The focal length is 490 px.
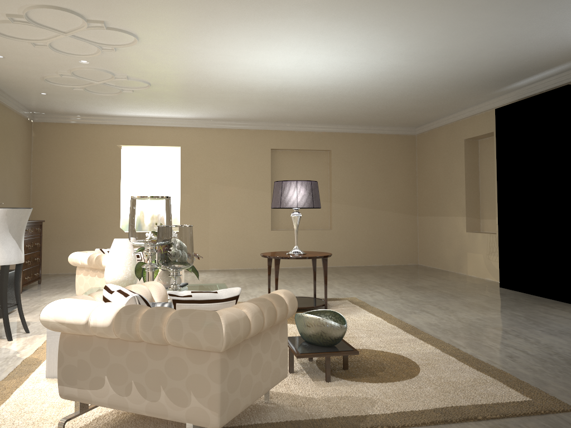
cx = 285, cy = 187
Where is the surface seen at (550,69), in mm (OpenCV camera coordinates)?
(2727, -1219, 5090)

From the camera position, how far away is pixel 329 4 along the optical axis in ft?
11.5

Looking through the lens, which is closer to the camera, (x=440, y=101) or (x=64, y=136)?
(x=440, y=101)

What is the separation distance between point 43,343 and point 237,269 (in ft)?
15.0

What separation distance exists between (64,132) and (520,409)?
23.2ft

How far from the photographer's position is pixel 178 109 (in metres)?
7.04

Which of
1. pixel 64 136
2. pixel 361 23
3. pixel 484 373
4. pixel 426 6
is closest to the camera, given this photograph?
pixel 484 373

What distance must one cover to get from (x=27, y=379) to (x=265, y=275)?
15.0 feet

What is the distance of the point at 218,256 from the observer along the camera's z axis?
7.81 meters

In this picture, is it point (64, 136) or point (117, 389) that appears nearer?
point (117, 389)

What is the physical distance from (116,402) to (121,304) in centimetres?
36

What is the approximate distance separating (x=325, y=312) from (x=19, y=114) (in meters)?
5.79

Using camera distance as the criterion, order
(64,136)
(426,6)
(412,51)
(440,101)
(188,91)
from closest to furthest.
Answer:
(426,6) → (412,51) → (188,91) → (440,101) → (64,136)

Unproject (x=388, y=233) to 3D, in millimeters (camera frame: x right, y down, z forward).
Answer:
(1759, 787, 8399)

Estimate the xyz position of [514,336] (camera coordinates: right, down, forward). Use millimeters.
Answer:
(1651, 1071, 3553)

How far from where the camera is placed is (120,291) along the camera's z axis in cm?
203

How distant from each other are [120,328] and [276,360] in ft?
2.21

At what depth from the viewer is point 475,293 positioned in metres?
5.44

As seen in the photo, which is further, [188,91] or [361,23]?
[188,91]

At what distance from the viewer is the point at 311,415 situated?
2137mm

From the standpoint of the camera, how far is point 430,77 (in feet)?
17.6

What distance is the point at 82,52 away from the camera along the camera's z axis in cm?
453

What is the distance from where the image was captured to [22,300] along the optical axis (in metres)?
5.08
